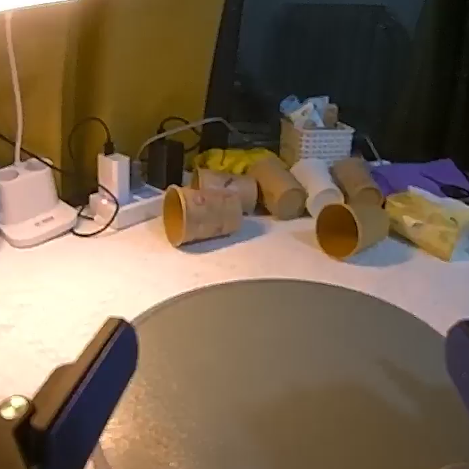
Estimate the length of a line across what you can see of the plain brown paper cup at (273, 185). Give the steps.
Actual size ≈ 10.3 cm
Opposite edges: (255, 163), (299, 216)
Apparent size = √((299 − 255)² + (216 − 163)²) = 69 px
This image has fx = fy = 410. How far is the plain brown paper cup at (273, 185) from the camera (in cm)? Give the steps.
Distance from the camera = focal length × actual size ÷ apparent size = 410 × 10.3 ÷ 69 = 61.2 cm
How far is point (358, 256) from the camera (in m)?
0.506
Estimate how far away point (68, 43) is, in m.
0.423
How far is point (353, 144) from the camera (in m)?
0.706
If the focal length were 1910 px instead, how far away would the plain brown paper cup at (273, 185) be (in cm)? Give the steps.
Distance from the camera = focal length × actual size ÷ apparent size = 1910 × 10.3 ÷ 69 = 285.1 cm
